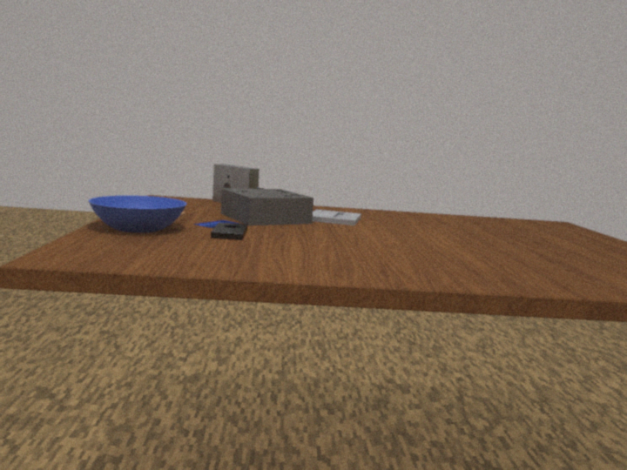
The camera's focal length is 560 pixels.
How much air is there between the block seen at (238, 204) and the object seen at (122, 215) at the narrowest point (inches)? 5.3 inches
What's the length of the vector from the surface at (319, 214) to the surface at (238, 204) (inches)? 7.7 inches
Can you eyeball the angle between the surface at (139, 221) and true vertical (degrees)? 38 deg
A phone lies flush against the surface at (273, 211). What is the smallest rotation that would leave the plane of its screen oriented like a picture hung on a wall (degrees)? 0 deg
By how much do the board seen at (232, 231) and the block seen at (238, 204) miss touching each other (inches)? 2.1 inches
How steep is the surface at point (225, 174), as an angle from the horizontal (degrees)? 89 deg
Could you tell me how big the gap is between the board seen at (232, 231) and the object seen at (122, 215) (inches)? 2.5 inches
